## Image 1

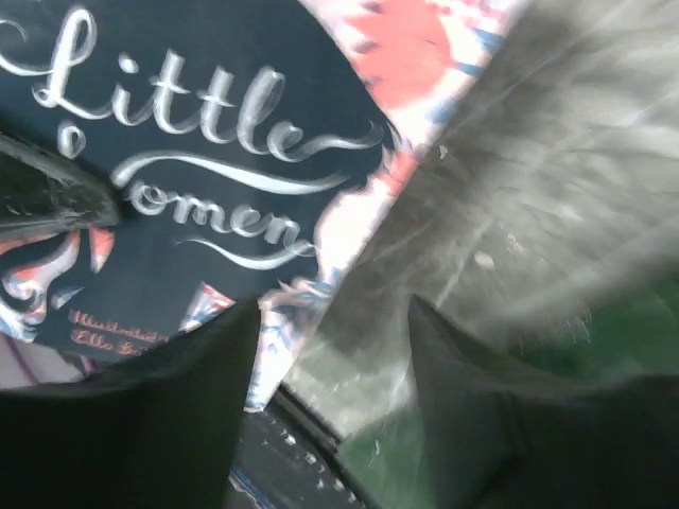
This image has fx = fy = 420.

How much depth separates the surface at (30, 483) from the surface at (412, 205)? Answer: 5.7 inches.
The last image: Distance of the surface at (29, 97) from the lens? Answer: 4.7 inches.
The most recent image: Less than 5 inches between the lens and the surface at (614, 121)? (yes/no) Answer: No.
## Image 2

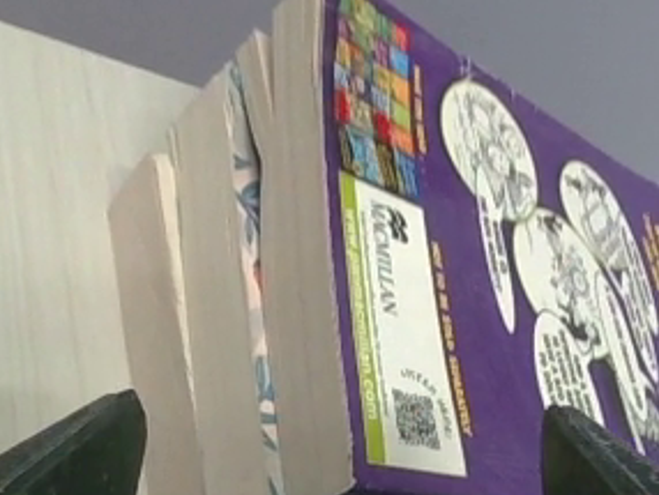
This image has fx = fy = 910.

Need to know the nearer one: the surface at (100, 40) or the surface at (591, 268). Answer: The surface at (591, 268).
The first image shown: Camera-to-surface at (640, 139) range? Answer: 5.8 inches.
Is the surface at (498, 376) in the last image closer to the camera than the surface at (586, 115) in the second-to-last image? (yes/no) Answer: No.
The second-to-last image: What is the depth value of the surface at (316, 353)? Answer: 9.3 inches.
